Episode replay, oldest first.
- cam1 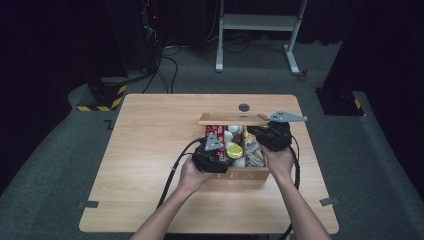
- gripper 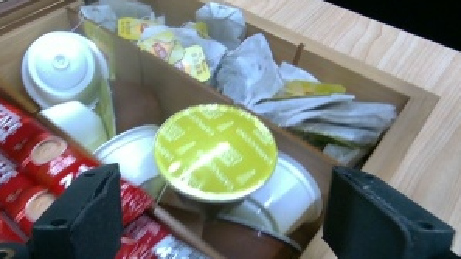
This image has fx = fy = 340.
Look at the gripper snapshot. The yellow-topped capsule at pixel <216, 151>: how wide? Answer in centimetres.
Looks like 5.2 cm.
